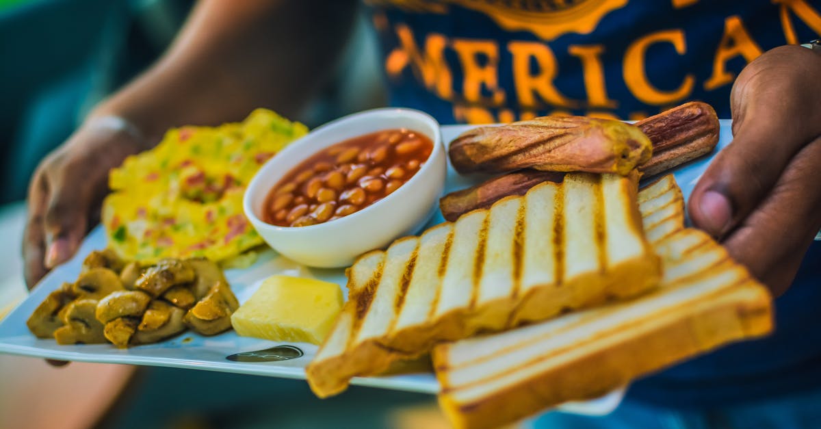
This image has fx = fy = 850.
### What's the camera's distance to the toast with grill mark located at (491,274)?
0.258 m

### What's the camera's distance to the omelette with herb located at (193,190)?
0.376 m

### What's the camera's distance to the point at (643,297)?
0.237 m

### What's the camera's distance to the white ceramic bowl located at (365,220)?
0.303 m

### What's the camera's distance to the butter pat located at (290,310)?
0.292 m

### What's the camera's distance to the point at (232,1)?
0.514 m

